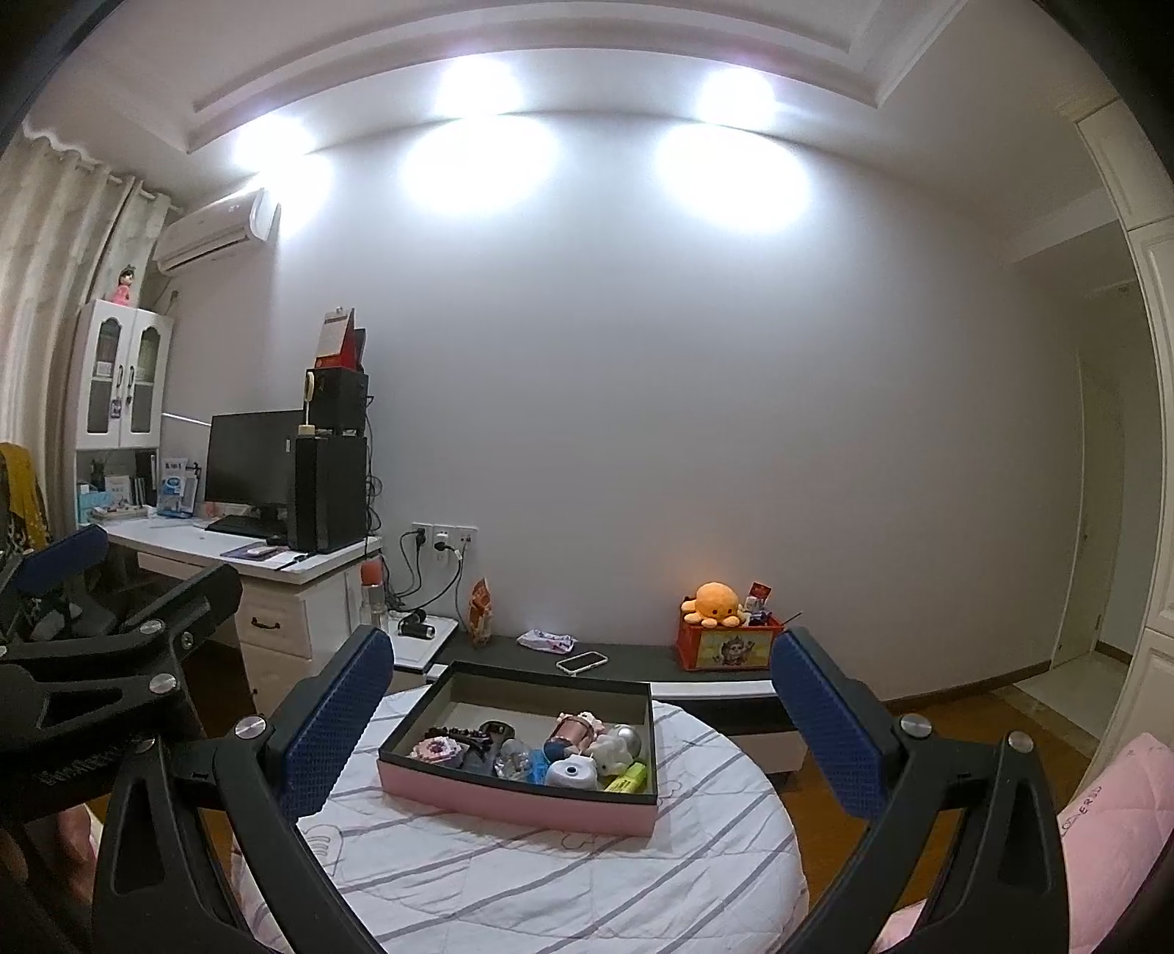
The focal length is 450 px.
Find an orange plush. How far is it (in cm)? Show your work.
Pixel: (715, 604)
Endpoints: (711, 582), (713, 627)
Apparent size = √((713 − 711)² + (627 − 582)²) = 45 px
Physical size ≈ 14.3 cm
Distance = focal length × physical size ÷ apparent size = 450 × 14.3 ÷ 45 = 143.0 cm
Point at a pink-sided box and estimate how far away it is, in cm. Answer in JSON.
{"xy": [475, 693], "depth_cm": 58.6}
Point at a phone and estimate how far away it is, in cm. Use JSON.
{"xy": [585, 660], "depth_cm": 141.2}
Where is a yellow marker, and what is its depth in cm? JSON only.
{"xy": [629, 783], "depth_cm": 41.1}
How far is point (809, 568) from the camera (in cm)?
153.7
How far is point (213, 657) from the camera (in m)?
1.61
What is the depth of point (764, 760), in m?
1.19
